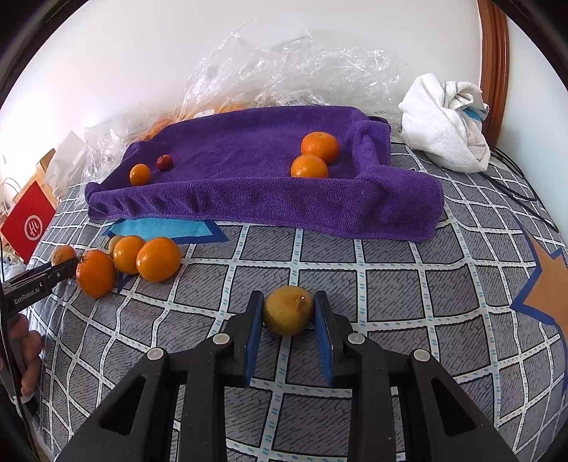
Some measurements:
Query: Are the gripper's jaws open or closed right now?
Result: The jaws are partly open, with a gap between the two fingertips.
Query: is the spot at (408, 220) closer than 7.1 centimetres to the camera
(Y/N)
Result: N
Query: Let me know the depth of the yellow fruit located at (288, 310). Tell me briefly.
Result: Along the camera's viewing axis, the yellow fruit located at (288, 310) is 10.4 centimetres out.
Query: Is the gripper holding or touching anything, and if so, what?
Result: A small round orange fruit
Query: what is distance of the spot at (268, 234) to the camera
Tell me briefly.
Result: The spot at (268, 234) has a depth from the camera of 16.3 centimetres.
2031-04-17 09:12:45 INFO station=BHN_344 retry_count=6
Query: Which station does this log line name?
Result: BHN_344
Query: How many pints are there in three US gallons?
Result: 24 pints
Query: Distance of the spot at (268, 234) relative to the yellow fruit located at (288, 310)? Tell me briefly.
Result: Straight-line distance, the yellow fruit located at (288, 310) to the spot at (268, 234): 7.2 centimetres.
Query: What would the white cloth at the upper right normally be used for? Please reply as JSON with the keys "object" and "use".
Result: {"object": "white cloth", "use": "wiping or drying things"}
